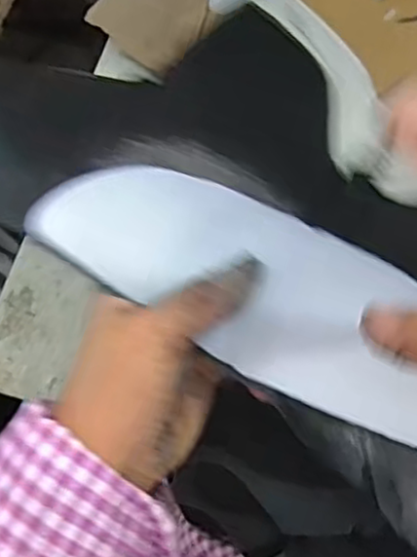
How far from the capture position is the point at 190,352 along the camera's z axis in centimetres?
31.3

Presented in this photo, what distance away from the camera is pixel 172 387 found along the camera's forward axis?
0.31m

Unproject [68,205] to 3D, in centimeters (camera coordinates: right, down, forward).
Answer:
(-5.9, -3.2, 30.3)

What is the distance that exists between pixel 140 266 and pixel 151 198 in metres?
0.03

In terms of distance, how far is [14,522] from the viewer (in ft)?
0.96

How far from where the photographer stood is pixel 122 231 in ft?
1.02

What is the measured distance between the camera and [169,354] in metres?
0.30

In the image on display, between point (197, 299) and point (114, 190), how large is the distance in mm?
60

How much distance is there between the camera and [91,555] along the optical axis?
0.973ft

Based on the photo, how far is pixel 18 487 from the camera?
29.6cm

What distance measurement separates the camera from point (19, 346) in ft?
1.51

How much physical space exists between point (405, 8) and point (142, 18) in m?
0.19

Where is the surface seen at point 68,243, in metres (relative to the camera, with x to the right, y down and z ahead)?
(-0.058, -0.016, 0.302)

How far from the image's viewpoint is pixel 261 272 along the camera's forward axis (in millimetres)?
322

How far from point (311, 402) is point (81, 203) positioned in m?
0.13

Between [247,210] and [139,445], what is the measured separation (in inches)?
4.46

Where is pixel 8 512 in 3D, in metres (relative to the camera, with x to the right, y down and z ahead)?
(-0.077, 0.090, 0.295)
